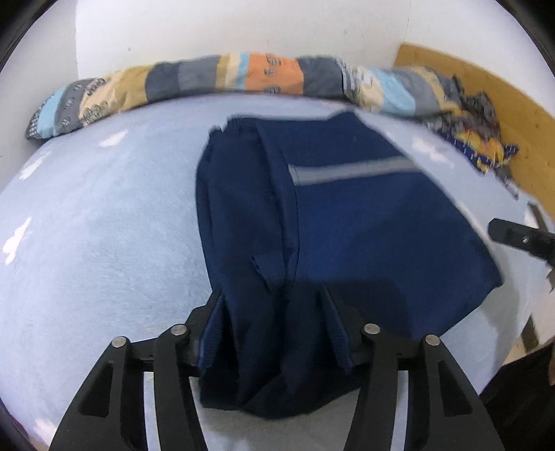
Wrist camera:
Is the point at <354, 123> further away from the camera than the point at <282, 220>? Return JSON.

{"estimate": true}

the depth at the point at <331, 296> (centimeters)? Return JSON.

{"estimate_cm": 10.1}

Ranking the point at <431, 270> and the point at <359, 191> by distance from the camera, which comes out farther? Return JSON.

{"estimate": "point at <359, 191>"}

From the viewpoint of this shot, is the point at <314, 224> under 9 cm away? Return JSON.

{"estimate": false}

